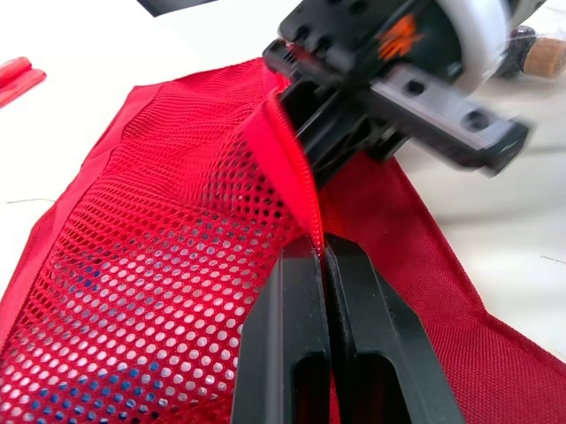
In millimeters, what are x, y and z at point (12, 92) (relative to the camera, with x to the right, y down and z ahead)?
(-331, -146, 416)

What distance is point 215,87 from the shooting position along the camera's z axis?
0.253 meters

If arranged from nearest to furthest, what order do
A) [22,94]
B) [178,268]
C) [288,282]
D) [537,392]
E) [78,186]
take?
[288,282] → [537,392] → [178,268] → [78,186] → [22,94]

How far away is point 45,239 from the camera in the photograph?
172 millimetres

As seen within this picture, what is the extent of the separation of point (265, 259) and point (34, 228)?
0.155m

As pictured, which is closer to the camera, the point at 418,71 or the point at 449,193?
the point at 418,71

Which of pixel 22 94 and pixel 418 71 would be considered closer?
pixel 418 71

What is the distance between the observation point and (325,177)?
0.131m

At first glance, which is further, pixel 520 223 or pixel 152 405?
pixel 520 223

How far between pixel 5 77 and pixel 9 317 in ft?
1.382

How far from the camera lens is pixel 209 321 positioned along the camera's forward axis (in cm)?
11.2

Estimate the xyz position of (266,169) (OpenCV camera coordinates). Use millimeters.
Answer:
(-6, -15, 121)

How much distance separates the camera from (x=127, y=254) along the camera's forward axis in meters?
0.140

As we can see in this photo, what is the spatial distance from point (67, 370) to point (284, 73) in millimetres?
137

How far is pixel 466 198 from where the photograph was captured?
14.9 cm

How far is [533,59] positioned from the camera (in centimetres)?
19.6

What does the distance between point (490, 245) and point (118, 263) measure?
145 mm

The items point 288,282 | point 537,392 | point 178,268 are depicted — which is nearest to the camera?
point 288,282

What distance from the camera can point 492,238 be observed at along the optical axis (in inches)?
5.20

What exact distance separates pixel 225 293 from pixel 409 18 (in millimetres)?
102

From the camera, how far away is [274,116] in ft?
0.385

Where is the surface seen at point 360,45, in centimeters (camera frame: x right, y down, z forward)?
(2.2, -4.8, 10.0)
